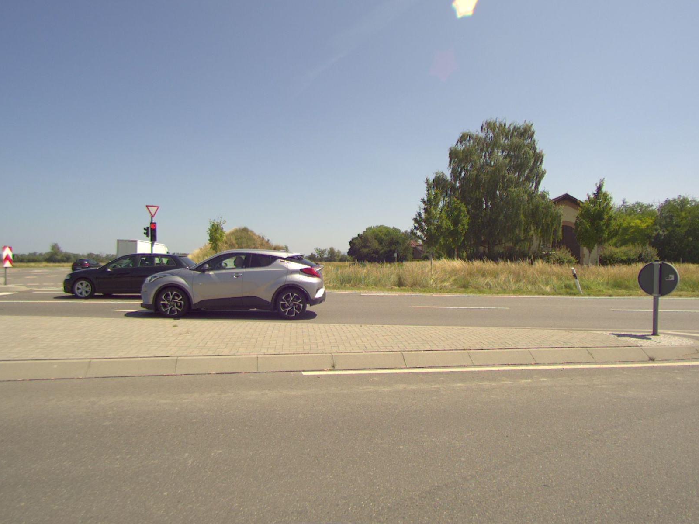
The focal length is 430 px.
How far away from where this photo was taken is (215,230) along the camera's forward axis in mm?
37594

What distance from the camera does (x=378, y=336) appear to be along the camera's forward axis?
21.6 feet

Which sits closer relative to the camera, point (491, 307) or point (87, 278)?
point (491, 307)

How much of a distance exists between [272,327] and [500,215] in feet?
131

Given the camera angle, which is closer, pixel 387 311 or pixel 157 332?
pixel 157 332

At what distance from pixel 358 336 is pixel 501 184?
41508mm

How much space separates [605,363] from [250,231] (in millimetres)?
44665

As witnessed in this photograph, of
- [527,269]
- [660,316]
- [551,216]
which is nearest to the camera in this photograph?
[660,316]

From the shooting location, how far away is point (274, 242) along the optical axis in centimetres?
4745

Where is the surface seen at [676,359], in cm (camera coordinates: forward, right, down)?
(670, 492, 141)

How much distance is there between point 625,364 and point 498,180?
4112 cm

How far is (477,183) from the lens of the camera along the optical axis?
45208 millimetres

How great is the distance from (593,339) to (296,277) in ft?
18.8

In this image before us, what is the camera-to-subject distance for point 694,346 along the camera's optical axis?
7.18 metres

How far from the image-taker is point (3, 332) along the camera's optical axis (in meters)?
6.00

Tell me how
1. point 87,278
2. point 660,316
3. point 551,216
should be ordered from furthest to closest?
point 551,216
point 87,278
point 660,316

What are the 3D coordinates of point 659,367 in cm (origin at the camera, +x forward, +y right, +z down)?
(612, 426, 140)

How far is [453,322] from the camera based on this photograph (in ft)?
30.2

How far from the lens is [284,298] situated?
972 centimetres

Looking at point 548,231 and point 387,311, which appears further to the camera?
point 548,231

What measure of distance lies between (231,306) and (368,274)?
12.3 m

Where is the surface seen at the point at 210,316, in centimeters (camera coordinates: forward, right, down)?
(829, -271, 103)

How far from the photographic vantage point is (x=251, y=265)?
9.53 m
